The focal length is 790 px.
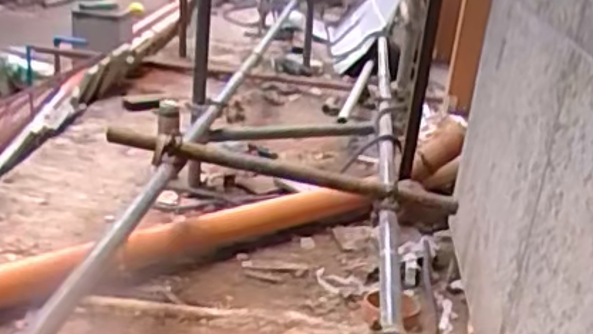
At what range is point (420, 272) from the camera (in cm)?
246.4

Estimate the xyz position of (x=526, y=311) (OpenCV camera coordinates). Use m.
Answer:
(0.463, 0.291, 1.554)

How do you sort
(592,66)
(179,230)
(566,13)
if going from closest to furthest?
(592,66), (566,13), (179,230)

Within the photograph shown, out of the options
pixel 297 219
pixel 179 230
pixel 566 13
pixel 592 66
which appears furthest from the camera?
pixel 297 219

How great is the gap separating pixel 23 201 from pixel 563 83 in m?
1.81

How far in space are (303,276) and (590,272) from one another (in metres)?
1.30

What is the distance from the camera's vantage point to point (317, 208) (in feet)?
8.80

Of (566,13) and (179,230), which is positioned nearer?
(566,13)

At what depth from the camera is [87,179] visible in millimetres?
2828

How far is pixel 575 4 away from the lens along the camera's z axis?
4.918ft

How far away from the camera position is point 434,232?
2.63 meters

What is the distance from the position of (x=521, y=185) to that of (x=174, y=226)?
1.17 m

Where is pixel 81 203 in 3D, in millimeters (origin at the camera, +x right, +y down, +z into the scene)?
(-719, 126, 2659)

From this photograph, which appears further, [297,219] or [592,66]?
[297,219]

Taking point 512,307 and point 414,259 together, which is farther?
point 414,259

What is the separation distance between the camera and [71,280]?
1.54m

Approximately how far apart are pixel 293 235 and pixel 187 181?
50.8cm

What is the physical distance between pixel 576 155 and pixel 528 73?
18.67 inches

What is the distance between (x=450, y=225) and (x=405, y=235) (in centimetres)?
18.4

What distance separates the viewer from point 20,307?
1951 mm

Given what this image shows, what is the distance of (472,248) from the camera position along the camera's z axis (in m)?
2.29

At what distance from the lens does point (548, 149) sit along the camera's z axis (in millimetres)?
1544

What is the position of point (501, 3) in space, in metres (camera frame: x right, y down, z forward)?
(0.574, -0.457, 2.219)
